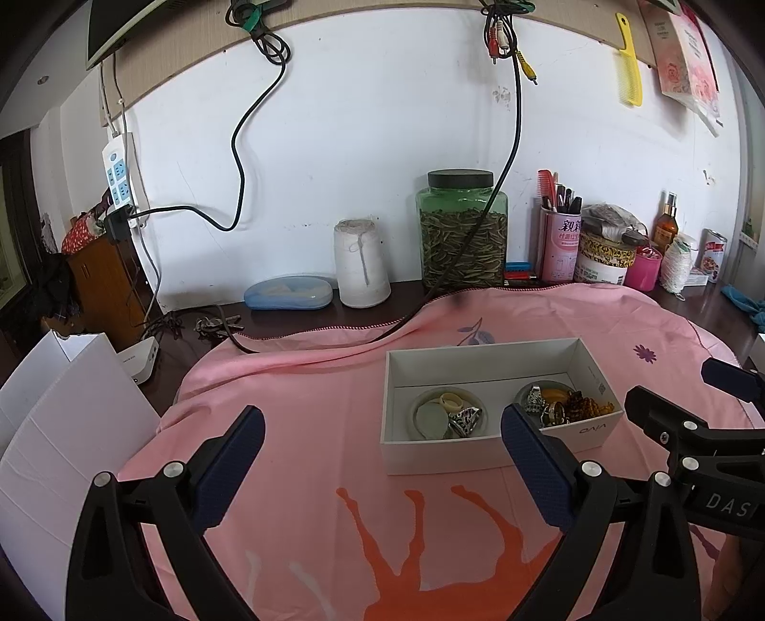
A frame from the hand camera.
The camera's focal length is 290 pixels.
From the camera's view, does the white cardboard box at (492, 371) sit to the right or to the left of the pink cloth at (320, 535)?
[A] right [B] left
A

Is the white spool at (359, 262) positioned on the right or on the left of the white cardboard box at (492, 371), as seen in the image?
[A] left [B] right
A

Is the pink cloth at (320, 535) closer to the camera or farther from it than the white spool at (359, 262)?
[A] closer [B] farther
A

